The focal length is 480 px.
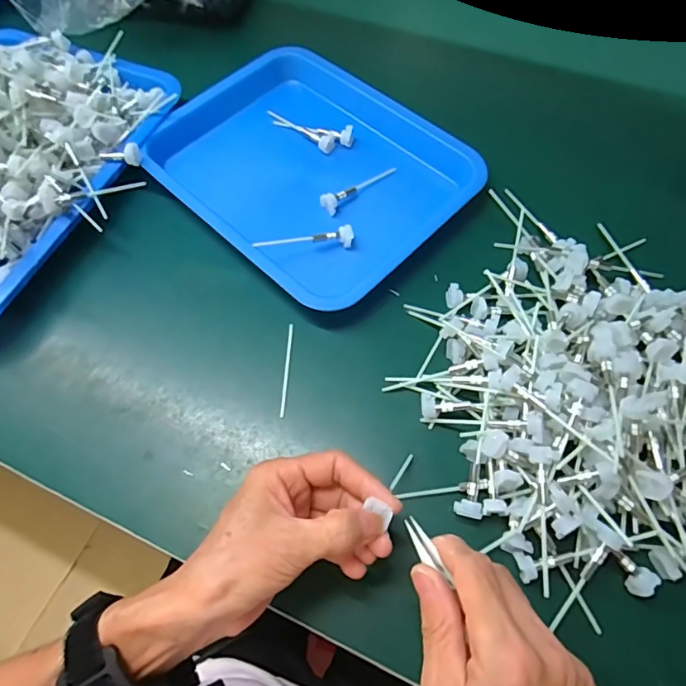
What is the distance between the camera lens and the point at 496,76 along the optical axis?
0.70 meters

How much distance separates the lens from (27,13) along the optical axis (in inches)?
22.66

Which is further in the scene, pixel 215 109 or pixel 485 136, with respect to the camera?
pixel 485 136

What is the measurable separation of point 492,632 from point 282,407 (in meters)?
0.21

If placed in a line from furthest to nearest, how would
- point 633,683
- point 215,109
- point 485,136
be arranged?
point 485,136 → point 215,109 → point 633,683

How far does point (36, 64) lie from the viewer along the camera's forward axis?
46.1cm

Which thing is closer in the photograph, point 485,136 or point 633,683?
point 633,683

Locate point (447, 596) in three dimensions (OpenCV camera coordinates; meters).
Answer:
(0.051, 0.125, 0.235)

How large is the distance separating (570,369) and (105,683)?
0.33 meters

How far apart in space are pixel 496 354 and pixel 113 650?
293 mm

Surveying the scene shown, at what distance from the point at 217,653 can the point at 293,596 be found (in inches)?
7.64

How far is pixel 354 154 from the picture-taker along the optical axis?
19.14 inches

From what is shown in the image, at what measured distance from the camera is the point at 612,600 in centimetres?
30.4

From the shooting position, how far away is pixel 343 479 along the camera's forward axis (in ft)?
0.91

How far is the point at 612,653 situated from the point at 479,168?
382 mm

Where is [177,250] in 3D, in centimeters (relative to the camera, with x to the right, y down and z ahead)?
(-14.6, -8.2, 42.1)

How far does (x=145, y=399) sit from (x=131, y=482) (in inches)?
2.52

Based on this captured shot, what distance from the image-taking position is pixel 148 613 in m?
0.24

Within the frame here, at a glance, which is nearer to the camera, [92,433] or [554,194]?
[92,433]

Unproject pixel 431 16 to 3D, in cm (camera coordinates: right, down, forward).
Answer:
(12.9, -47.9, 70.2)

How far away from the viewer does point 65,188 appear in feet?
1.42

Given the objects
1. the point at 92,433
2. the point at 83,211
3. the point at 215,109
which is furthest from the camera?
the point at 215,109

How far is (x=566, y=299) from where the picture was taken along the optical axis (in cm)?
38.1
